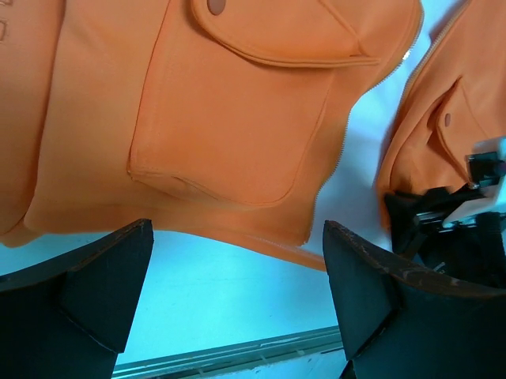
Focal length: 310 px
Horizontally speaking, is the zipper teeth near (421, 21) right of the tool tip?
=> yep
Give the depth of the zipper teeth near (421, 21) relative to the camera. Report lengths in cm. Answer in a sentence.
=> Seen from the camera, the zipper teeth near (421, 21) lies at a depth of 27.6 cm.
